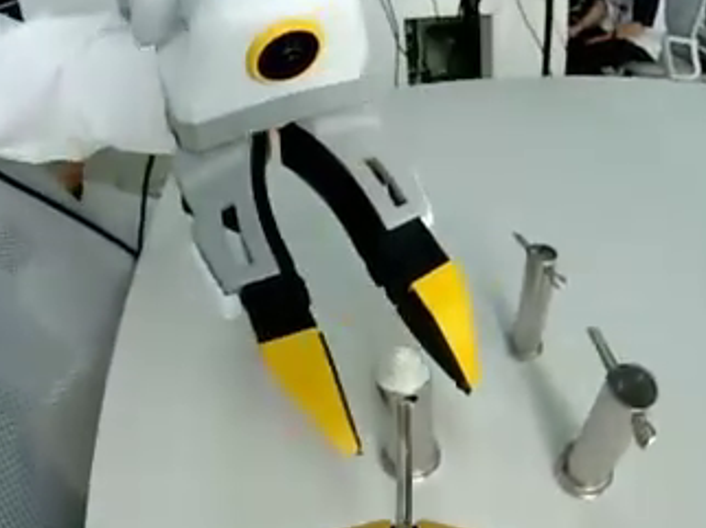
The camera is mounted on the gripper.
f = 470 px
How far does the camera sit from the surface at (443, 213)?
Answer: Approx. 13.0 inches.
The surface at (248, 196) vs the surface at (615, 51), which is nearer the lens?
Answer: The surface at (248, 196).
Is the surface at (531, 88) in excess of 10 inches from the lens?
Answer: Yes.
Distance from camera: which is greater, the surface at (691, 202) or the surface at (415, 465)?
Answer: The surface at (691, 202).
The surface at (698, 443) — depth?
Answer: Approx. 6.4 inches.
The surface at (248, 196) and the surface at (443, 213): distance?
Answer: Approx. 7.5 inches.
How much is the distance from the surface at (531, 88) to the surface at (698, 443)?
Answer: Approx. 19.8 inches.
